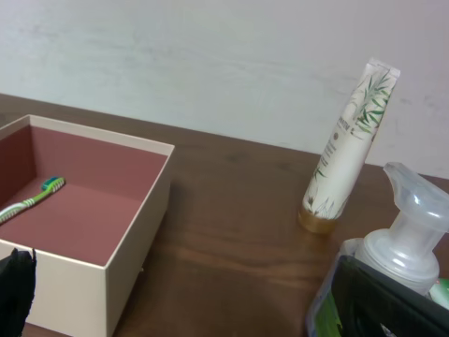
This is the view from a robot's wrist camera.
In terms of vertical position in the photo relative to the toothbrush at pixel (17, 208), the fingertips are further down.
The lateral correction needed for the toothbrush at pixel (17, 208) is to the left.
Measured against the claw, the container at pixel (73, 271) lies left.
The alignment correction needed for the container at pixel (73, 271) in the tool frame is 7.3 cm left and 7.5 cm down.
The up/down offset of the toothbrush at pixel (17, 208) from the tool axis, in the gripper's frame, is 11.6 cm down.
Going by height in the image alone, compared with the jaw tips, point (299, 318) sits lower.
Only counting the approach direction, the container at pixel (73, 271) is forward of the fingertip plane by 8.1 cm.
